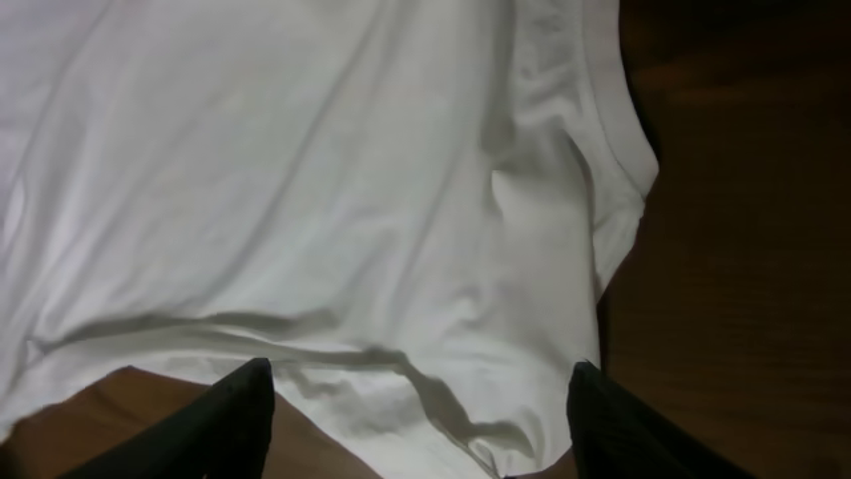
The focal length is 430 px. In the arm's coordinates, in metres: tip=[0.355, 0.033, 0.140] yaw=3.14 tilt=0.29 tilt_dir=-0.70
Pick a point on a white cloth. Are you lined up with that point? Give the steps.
White cloth: pixel (293, 186)
Where the gripper would land: (483, 236)
Error right in the image ≈ -0.114 m
Error up in the image ≈ 0.023 m
Image right, in the arm's axes = (cos(yaw), sin(yaw)) = (cos(3.14), sin(3.14)) = (-1.000, 0.002)
Image up, in the arm's axes = (-sin(yaw), cos(yaw)) = (-0.002, -1.000)
Move = error right * image right + error up * image up = -0.114 * (-1.000, 0.002) + 0.023 * (-0.002, -1.000) = (0.114, -0.023) m
Target = tip + move = (0.355, 0.033) + (0.114, -0.023) = (0.469, 0.010) m
Distance to move = sqrt(0.114^2 + (-0.023)^2) = 0.116 m
Lined up (within 0.02 m)? 0.116 >= 0.02, so no
